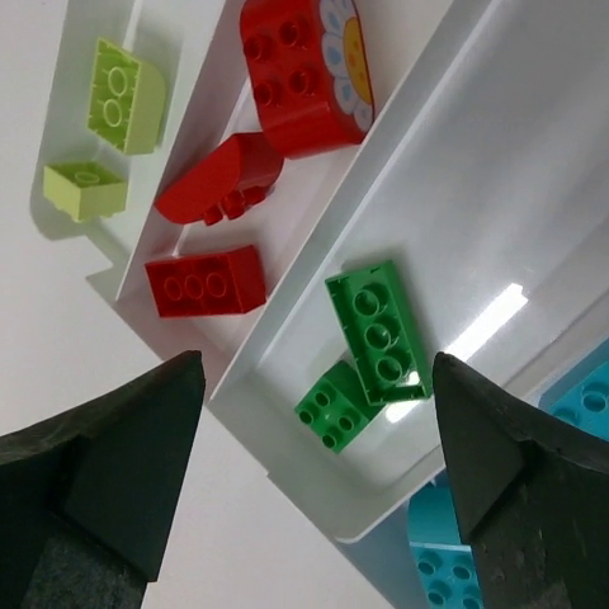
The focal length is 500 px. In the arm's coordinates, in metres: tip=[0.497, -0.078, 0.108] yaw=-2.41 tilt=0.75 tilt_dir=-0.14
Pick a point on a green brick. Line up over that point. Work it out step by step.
Green brick: at (368, 297)
Going straight down, the gripper lands at: (425, 290)
Offset right in the image ≈ -0.022 m
Offset up in the image ≈ -0.004 m
Image right, in the arm's axes = (cos(yaw), sin(yaw)) = (cos(-2.41), sin(-2.41)) = (-0.744, -0.668)
Image up, in the arm's axes = (-sin(yaw), cos(yaw)) = (0.668, -0.744)
Move = offset right · image right + offset up · image up = -0.022 · (-0.744, -0.668) + (-0.004) · (0.668, -0.744) = (0.014, 0.018) m
Target = tip + move = (0.497, -0.078) + (0.014, 0.018) = (0.511, -0.060) m
Length of the move = √(0.014² + 0.018²) = 0.023 m
Already lined up (within 0.02 m)? 0.023 ≥ 0.02, so no
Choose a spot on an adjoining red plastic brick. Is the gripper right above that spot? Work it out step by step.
Adjoining red plastic brick: at (211, 284)
Going straight down, the gripper lands at: (425, 290)
Offset right in the image ≈ -0.104 m
Offset up in the image ≈ -0.007 m
Image right, in the arm's axes = (cos(yaw), sin(yaw)) = (cos(-2.41), sin(-2.41)) = (-0.744, -0.668)
Image up, in the arm's axes = (-sin(yaw), cos(yaw)) = (0.668, -0.744)
Move = offset right · image right + offset up · image up = -0.104 · (-0.744, -0.668) + (-0.007) · (0.668, -0.744) = (0.073, 0.075) m
Target = tip + move = (0.497, -0.078) + (0.073, 0.075) = (0.570, -0.003) m
Length of the move = √(0.073² + 0.075²) = 0.105 m
Lined up (within 0.02 m)? 0.105 ≥ 0.02, so no
